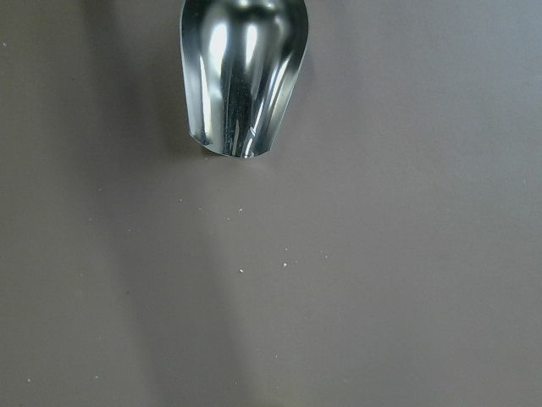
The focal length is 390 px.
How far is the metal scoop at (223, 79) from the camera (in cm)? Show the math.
Physical span: about 8.9 cm
Endpoints: (183, 79), (296, 79)
Span in pixels = 296 - 183 = 113 px
Distance = focal length * physical span / span in pixels = 390 * 8.9 / 113 = 30.7 cm
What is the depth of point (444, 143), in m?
0.337
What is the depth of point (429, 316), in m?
0.356
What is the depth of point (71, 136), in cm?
34.2
